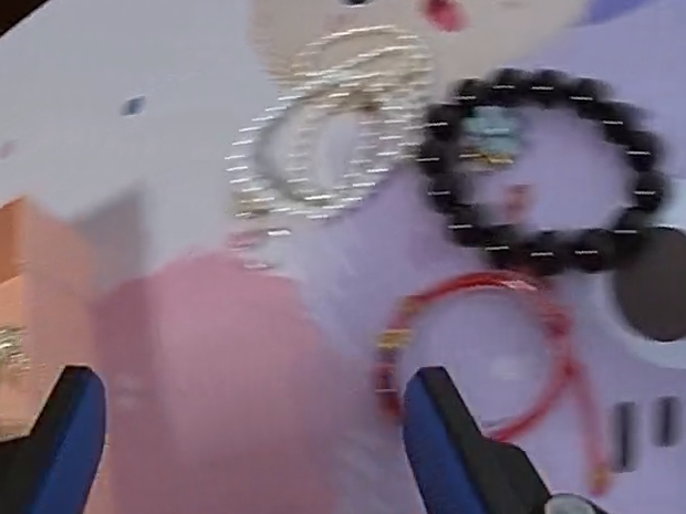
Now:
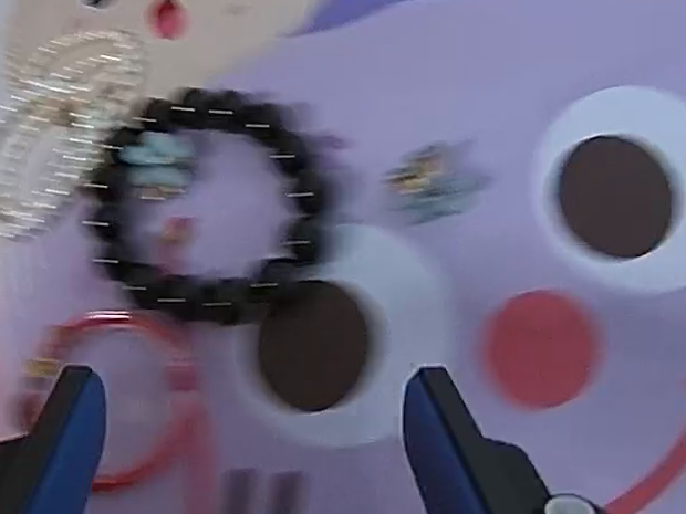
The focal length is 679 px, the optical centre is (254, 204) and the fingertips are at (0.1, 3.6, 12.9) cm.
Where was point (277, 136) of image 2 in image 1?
[598, 107]
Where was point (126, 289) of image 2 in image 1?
[484, 251]
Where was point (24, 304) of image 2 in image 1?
[343, 284]
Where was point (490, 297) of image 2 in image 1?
out of view
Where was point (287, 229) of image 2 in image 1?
[632, 183]
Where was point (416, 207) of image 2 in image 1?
out of view
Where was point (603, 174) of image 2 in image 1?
out of view
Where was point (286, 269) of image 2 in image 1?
[640, 216]
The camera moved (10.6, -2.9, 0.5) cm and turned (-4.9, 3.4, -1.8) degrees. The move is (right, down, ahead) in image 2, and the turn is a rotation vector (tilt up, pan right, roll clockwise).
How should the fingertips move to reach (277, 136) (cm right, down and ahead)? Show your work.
Same point in image 1: (598, 107)
Lens distortion: too large to triangulate
Estimated depth: about 22.1 cm
Right of the camera = (x - centre x) * depth / focal length = (277 - 254) * 22.1 / 679 = 0.7 cm
Down from the camera = (y - centre y) * depth / focal length = (136 - 204) * 22.1 / 679 = -2.2 cm
Offset = (right, down, depth) - fingertips = (0.7, -2.2, 22.1) - (0.1, 3.6, 12.9) = (0.6, -5.8, 9.2) cm
Is that point where the fingertips would close? no
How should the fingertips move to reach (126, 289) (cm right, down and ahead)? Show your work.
Same point in image 1: (484, 251)
Lens distortion: small
With the camera's turn undone = (484, 251) rotated by (4.9, -3.4, 1.8) degrees = (439, 199)
Disparity in x = 439 - 126 = 313 px
Pixels from centre = 439 - 254 = 185 px
Depth = (focal length * move right - pixels from centre * move ahead) / disparity = (679 * 10.6 - 185 * 0.5) / 313 = (7197.4 - 92.5) / 313 = 7104.9 / 313 = 22.7 cm
Right of the camera = (x - centre x) * depth / focal length = (126 - 254) * 22.7 / 679 = -4.3 cm
Down from the camera = (y - centre y) * depth / focal length = (289 - 204) * 22.7 / 679 = 2.8 cm
Offset = (right, down, depth) - fingertips = (-4.3, 2.8, 22.7) - (0.1, 3.6, 12.9) = (-4.4, -0.8, 9.8) cm
Is that point where the fingertips would close? no
